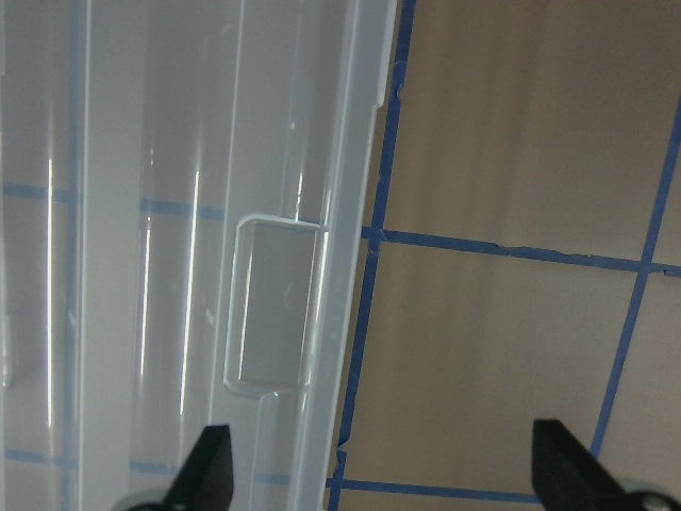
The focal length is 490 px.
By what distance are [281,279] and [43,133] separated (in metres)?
0.217

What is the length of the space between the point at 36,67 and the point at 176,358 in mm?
253

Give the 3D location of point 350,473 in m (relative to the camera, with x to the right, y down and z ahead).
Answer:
(0.004, 0.207, 0.461)

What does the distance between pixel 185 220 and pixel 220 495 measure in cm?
30.1

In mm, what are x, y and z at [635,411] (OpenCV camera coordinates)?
(273, 151, 463)

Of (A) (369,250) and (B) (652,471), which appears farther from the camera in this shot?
(B) (652,471)

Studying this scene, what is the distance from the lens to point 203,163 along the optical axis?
0.392 metres

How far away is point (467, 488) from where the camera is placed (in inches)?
18.56

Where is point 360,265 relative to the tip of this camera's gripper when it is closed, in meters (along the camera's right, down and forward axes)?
(0.001, -0.049, 0.258)

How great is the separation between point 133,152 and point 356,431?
308 mm

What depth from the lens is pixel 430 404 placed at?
450mm

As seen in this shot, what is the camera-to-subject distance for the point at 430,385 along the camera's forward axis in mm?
446

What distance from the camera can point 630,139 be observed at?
1.336 ft

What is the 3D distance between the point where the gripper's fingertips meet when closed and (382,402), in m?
0.298

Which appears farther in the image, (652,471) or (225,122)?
(652,471)

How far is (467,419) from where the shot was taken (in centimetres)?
45.5

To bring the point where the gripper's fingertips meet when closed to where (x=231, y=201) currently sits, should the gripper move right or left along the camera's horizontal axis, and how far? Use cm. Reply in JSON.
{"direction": "left", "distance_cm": 10.5}

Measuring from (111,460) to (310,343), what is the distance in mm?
212

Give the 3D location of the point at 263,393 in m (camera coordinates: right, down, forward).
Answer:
(-0.074, 0.126, 0.438)

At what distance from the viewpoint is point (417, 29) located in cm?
37.9

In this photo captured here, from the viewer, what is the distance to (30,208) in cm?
39.1

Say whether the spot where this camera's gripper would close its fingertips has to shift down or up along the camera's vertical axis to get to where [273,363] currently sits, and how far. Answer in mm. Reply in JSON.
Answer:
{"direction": "down", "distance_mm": 38}

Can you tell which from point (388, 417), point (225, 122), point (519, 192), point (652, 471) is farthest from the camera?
point (652, 471)

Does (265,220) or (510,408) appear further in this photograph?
(510,408)

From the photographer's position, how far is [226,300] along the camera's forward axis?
418mm

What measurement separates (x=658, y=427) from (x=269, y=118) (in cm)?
45.9

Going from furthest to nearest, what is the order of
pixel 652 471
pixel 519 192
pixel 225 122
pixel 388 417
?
pixel 652 471 > pixel 388 417 > pixel 519 192 > pixel 225 122
